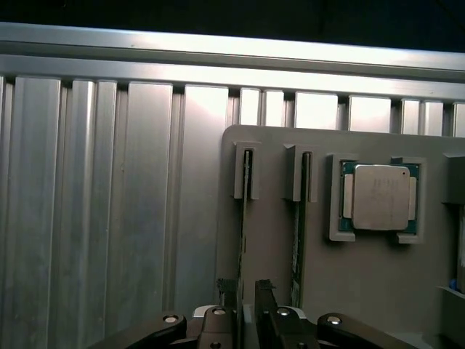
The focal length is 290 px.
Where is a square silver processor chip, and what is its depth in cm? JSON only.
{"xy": [381, 193], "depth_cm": 18.6}
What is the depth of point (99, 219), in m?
0.196
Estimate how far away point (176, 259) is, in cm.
19.7
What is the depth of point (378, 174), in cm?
18.6
